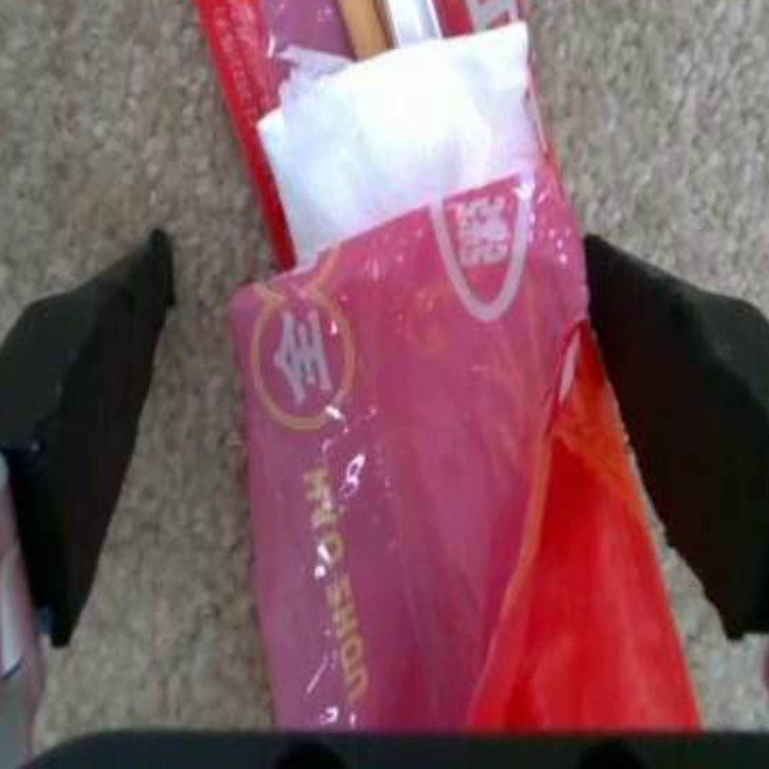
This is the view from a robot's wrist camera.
At its longest, the folded white napkin measures roughly 4 cm.
distance from the folded white napkin to the wrapper is roughly 3 cm
